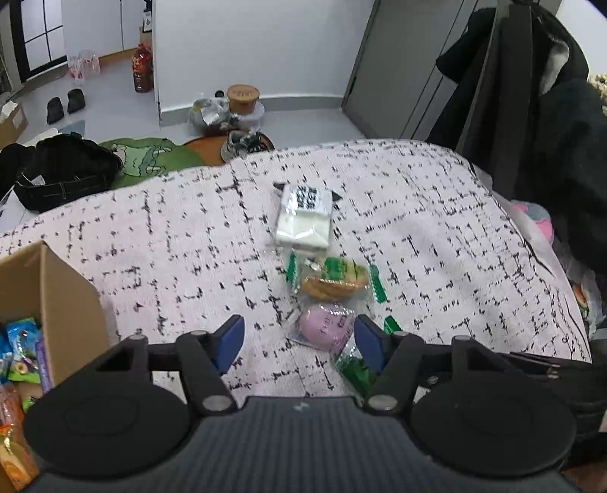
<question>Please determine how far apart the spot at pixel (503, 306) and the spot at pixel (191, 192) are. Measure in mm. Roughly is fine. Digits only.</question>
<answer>359</answer>
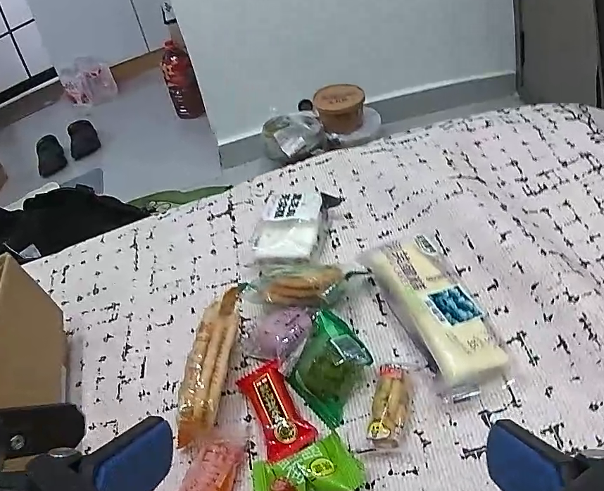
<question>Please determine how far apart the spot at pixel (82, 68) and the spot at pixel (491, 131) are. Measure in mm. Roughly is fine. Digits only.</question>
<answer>2250</answer>
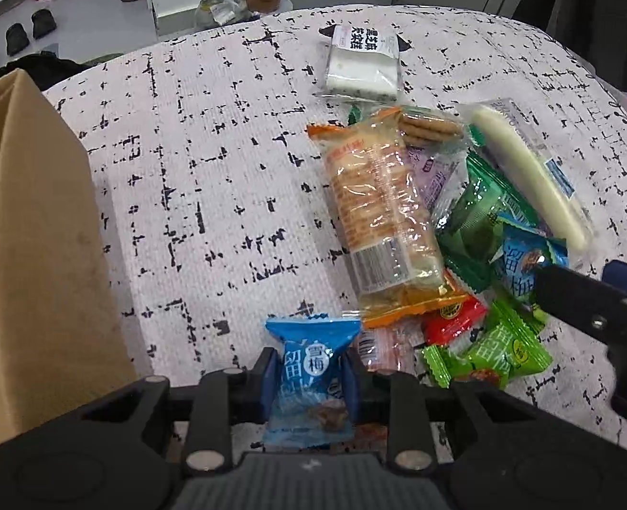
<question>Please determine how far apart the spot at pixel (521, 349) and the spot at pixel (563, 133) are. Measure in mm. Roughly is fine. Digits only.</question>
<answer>187</answer>
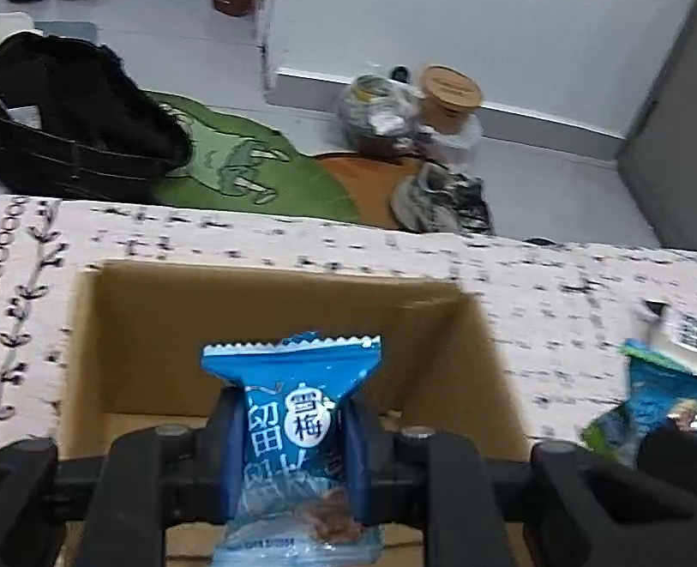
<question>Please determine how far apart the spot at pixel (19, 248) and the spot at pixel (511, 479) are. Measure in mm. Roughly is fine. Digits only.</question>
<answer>324</answer>
